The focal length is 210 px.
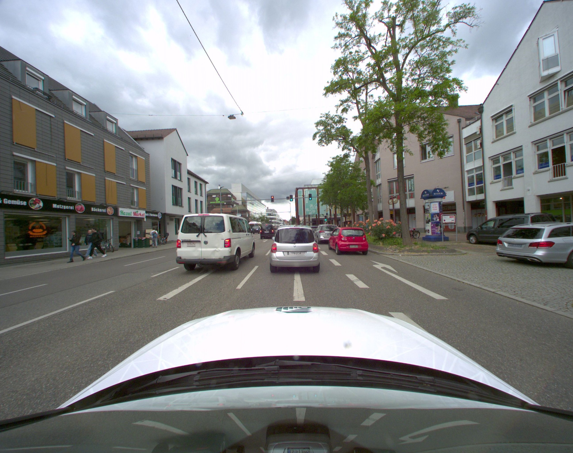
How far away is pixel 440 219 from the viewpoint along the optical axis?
16680 millimetres

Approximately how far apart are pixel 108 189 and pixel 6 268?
25.4ft

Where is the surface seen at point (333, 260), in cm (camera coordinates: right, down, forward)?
(187, 151, 926)

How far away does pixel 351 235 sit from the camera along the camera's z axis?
1107cm

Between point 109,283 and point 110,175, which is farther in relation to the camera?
point 110,175

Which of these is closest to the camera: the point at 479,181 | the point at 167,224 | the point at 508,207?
the point at 479,181

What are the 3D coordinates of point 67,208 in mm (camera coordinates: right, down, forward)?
(-13564, -1006, 13066)

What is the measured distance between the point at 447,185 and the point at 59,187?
3339 centimetres

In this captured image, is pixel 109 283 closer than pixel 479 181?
Yes

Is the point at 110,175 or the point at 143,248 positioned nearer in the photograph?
the point at 110,175

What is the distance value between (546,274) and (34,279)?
1631 centimetres

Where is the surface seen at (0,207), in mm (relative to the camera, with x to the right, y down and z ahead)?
(-13744, -837, 10179)

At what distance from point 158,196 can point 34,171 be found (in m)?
11.8

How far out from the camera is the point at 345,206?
86.5ft

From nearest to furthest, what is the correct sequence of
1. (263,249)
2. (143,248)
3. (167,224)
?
(263,249), (143,248), (167,224)

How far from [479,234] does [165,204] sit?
27.9 m

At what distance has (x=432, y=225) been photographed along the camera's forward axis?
16.9 m

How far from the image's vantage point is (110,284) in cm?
594

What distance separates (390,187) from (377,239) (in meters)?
17.1

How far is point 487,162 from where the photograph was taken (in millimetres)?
19006

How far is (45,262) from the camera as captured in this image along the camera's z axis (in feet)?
38.0

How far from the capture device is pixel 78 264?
1072 cm

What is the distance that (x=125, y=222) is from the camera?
71.7ft
